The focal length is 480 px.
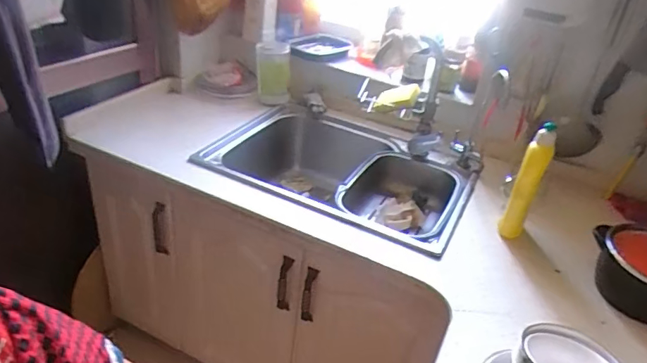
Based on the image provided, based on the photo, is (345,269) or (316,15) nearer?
(345,269)

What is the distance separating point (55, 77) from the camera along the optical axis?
1089mm

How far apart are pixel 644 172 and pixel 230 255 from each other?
1.014 meters

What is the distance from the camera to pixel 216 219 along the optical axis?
1.142m

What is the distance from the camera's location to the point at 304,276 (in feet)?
3.499

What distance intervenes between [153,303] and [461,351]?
0.981 m

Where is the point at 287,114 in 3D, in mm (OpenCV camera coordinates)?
(-101, -188, 1343)

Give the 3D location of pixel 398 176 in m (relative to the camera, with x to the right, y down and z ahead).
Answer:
(0.197, -0.014, 1.261)

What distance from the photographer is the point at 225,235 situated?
1.193 meters

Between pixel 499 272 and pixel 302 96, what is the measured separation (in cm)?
73.1

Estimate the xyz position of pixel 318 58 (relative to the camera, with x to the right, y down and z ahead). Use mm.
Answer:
(-13, -354, 1384)

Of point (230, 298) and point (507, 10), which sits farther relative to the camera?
point (230, 298)

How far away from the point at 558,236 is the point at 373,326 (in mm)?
471

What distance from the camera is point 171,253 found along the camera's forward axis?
1.308 m

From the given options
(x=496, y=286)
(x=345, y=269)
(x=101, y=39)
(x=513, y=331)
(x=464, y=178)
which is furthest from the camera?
(x=464, y=178)

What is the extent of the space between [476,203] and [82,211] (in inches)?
42.01

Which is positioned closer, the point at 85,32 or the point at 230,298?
the point at 85,32

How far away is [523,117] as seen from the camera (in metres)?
1.166

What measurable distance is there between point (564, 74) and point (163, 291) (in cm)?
122.1

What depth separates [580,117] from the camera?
114.3 cm

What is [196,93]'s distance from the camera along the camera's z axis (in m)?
1.367

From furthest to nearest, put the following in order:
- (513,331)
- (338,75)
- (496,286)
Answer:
1. (338,75)
2. (496,286)
3. (513,331)

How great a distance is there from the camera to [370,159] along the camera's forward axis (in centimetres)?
120.3
